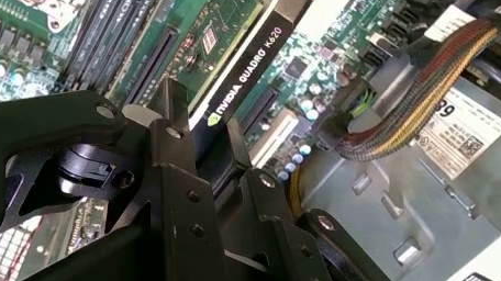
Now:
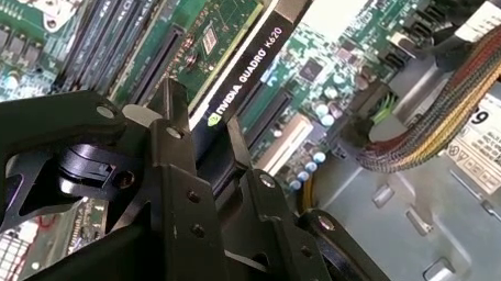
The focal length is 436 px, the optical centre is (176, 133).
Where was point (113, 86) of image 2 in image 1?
[112, 82]
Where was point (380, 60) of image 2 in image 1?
[360, 59]
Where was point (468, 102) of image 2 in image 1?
[434, 96]
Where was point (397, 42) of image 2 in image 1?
[375, 41]
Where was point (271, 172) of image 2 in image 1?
[261, 165]
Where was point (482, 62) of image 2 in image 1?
[446, 59]
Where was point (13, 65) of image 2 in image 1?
[19, 63]
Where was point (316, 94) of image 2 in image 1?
[302, 91]
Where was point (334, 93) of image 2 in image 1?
[318, 89]
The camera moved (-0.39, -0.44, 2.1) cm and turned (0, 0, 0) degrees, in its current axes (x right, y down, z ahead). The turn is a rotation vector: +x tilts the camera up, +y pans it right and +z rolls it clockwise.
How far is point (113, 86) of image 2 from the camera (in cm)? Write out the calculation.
Match in image 1: (112, 82)
Lens distortion: small
Without the rotation = (112, 82) rotated by (0, 0, 0) degrees = (112, 82)
Disparity in y = 82 - 86 = -4 px, too small to triangulate
Estimated depth ≈ 27.8 cm
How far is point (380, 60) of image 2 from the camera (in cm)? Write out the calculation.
Match in image 1: (360, 59)
Lens distortion: small
Without the rotation = (360, 59) rotated by (0, 0, 0) degrees = (360, 59)
Disparity in x = 360 - 380 = -20 px
Pixels from centre = 360 - 176 = 184 px
Depth = (focal length * move right - pixels from centre * move ahead) / disparity = (436 * (-0.39) - 184 * 2.1) / (-20) = (-170.04 - 386.4) / (-20) = -556.44 / (-20) = 27.8 cm
